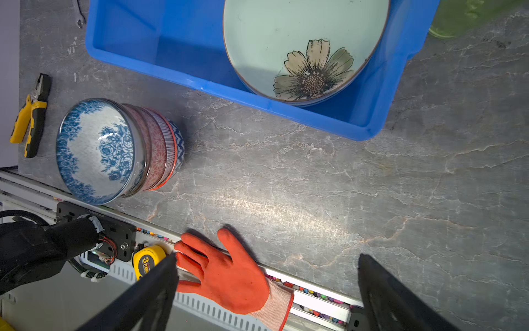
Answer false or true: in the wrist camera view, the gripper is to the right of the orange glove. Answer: True
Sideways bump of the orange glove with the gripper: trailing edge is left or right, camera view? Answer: Right
